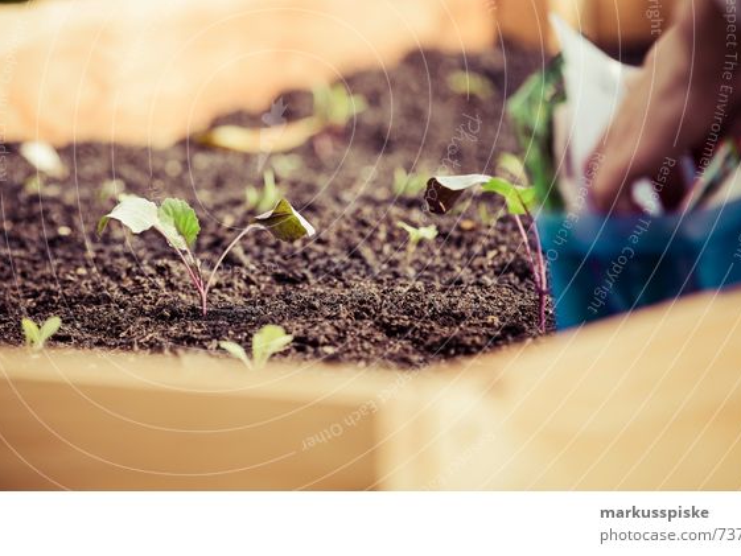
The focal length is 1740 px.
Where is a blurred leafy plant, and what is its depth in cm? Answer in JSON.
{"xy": [259, 346], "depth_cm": 83.7}
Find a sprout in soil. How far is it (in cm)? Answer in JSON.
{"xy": [188, 230], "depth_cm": 86.7}
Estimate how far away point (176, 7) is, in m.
1.23
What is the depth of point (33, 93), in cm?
113.1
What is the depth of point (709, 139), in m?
0.94
